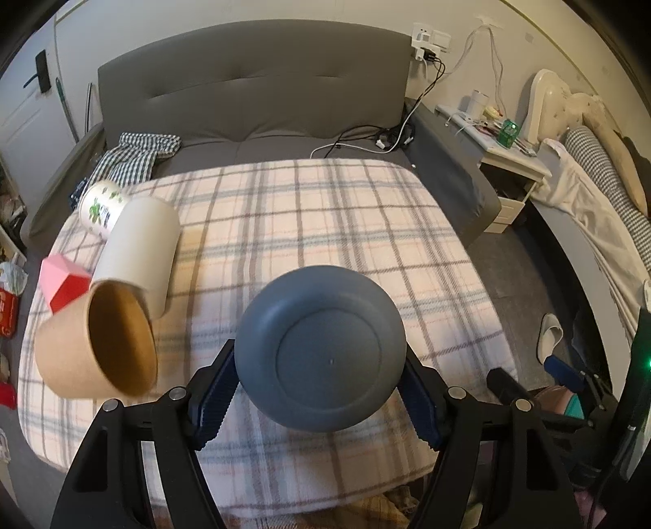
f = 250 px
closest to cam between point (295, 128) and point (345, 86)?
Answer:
Point (345, 86).
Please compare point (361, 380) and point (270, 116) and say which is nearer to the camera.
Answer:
Point (361, 380).
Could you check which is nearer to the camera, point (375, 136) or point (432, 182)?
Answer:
Point (432, 182).
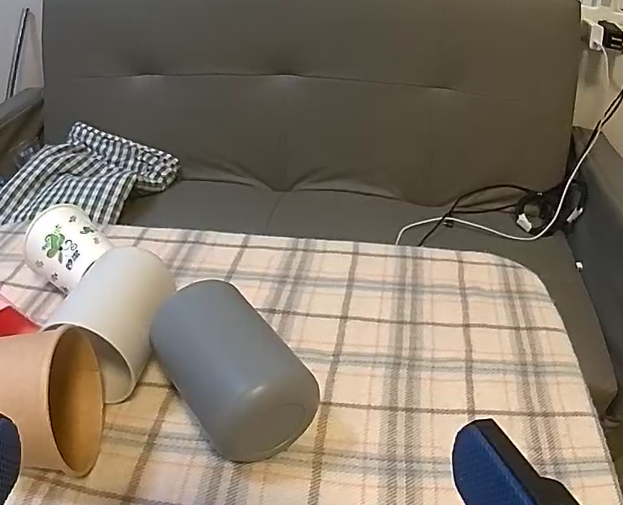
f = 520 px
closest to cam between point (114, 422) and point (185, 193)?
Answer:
Point (114, 422).
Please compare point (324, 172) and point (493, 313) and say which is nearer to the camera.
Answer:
Point (493, 313).
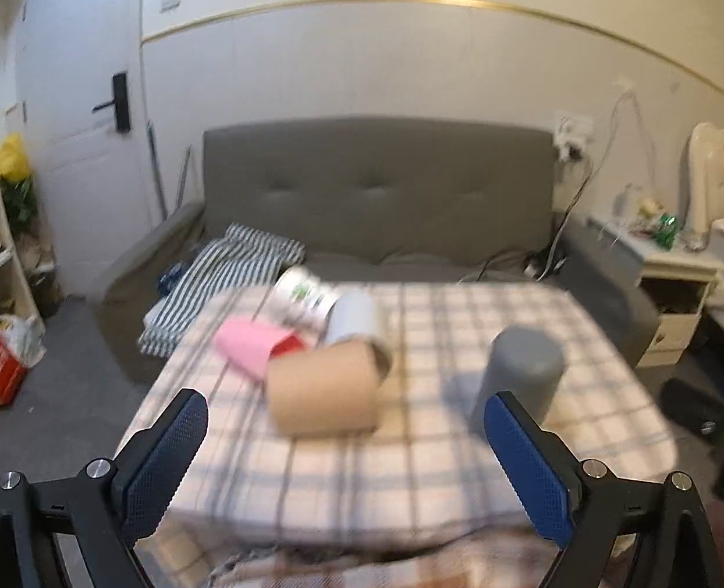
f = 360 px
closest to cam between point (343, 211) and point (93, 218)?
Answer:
Point (343, 211).
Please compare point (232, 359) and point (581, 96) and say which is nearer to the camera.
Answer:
Point (232, 359).
